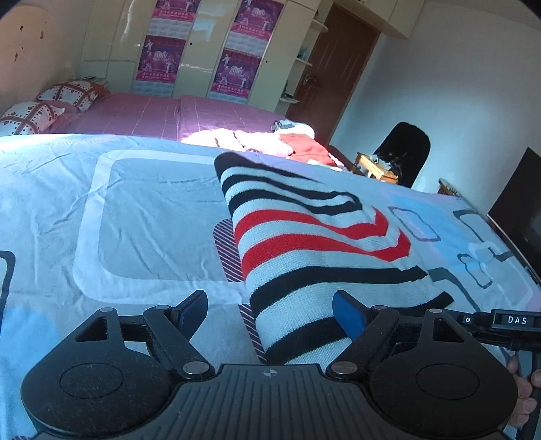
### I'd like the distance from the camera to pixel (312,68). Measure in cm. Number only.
269

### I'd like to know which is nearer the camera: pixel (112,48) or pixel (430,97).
pixel (112,48)

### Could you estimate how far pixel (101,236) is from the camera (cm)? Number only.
19

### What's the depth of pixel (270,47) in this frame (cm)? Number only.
199

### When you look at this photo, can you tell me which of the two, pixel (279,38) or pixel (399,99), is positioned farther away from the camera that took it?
pixel (399,99)

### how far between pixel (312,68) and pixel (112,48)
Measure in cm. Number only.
234

